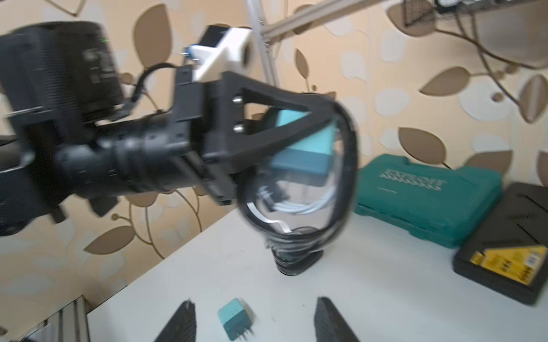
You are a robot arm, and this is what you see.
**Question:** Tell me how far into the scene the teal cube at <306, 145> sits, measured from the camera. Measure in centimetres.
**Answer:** 17 centimetres

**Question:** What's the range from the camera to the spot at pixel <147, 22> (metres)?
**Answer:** 0.57 metres

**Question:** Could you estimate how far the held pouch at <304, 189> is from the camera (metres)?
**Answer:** 0.16 metres

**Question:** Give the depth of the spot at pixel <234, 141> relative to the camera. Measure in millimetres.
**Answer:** 152 millimetres

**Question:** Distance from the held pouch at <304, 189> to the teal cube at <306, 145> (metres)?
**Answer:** 0.03 metres

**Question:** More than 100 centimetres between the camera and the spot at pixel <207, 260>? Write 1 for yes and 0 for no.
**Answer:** 0

